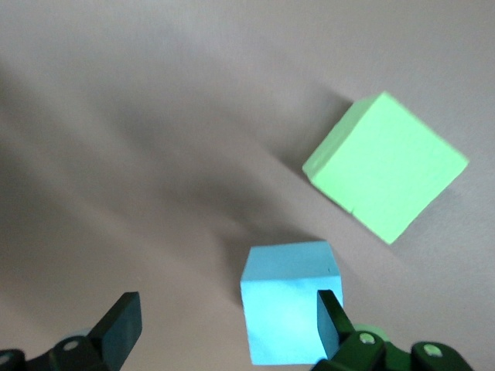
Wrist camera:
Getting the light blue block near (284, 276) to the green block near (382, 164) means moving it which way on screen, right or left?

right

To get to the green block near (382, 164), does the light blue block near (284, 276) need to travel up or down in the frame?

up

